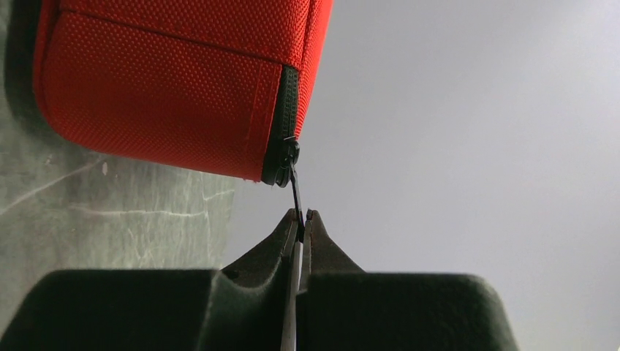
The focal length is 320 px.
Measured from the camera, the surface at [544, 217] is 0.75 metres away.
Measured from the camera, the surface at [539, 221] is 0.76 metres away.
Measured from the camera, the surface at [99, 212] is 0.19 metres away.
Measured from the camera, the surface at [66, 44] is 0.10 metres away.
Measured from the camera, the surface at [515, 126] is 0.71 metres away.
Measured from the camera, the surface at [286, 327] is 0.07 metres away.
